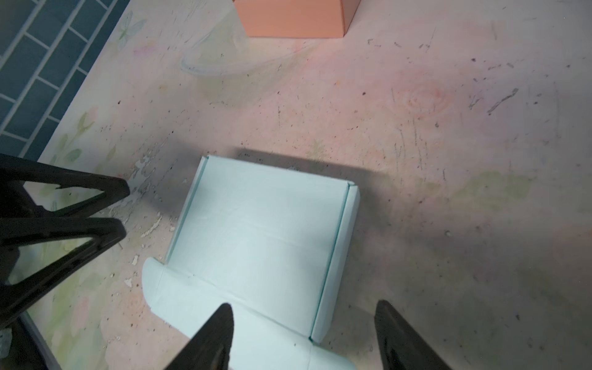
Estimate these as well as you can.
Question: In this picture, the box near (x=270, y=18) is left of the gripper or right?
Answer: left

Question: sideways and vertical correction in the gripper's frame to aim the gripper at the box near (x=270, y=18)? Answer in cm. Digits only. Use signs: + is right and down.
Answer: (-4, -15)

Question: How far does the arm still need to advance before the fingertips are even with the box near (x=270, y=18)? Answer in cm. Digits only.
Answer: 27

